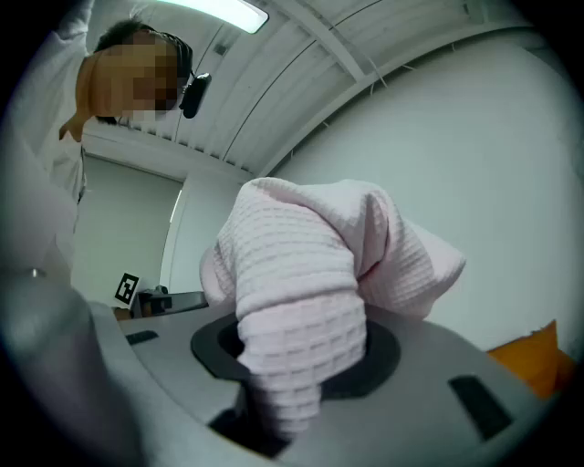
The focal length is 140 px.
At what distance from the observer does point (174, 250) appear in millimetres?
1082

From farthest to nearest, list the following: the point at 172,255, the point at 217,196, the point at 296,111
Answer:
the point at 217,196 > the point at 296,111 > the point at 172,255

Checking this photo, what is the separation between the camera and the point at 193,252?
3.960 ft

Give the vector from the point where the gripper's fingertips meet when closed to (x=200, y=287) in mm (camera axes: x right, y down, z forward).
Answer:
(-895, 494, 1018)

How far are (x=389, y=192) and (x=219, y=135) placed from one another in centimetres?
185.9

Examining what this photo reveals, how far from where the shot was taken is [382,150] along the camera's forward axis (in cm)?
77.6

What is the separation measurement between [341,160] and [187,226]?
1621 mm

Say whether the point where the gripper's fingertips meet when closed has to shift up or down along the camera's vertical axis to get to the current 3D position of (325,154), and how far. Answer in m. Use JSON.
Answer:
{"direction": "up", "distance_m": 0.772}

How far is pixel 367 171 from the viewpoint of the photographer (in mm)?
854

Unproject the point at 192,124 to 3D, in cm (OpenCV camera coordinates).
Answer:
(-116.8, -123.3, 114.2)

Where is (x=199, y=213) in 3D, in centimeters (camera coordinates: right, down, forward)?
(-106.7, -19.3, 137.3)

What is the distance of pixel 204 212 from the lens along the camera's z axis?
1.423 m

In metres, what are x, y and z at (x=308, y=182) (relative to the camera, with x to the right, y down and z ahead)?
(0.143, -0.466, 1.290)

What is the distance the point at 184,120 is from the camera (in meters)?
1.070

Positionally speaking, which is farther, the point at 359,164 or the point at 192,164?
the point at 192,164

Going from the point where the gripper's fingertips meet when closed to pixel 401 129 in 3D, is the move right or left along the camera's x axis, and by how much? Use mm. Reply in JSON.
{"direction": "right", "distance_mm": 741}

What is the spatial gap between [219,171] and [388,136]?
1.892 meters

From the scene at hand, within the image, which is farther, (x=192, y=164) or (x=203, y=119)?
(x=192, y=164)

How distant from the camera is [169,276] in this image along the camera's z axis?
960 millimetres

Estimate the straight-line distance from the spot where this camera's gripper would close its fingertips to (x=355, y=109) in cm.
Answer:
157.8

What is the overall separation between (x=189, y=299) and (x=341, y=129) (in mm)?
1510

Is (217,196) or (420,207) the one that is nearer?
(420,207)

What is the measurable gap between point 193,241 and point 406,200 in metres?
1.791

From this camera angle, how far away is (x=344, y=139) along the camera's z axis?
1.042m

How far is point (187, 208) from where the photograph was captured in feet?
4.248

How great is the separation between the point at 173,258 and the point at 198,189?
867mm

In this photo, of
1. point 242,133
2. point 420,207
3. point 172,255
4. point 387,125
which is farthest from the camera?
point 242,133
